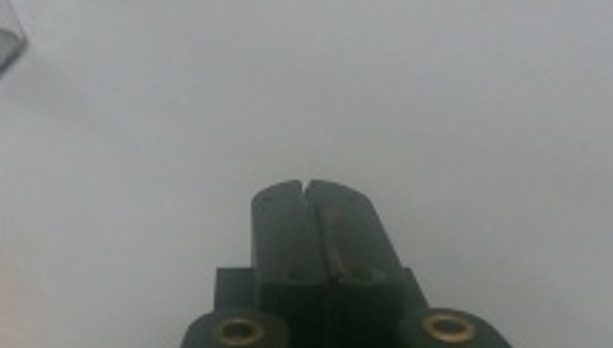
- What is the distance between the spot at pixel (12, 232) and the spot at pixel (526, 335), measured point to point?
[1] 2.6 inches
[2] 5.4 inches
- 2
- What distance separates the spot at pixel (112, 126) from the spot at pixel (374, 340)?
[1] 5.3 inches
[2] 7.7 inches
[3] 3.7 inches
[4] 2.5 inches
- 1
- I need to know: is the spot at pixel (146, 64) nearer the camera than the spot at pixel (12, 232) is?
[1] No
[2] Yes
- 1
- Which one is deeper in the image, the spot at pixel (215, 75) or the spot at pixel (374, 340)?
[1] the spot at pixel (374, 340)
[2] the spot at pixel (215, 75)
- 2
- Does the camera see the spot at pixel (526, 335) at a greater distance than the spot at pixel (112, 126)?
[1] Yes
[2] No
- 2
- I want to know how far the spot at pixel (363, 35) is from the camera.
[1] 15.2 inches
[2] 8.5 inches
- 2
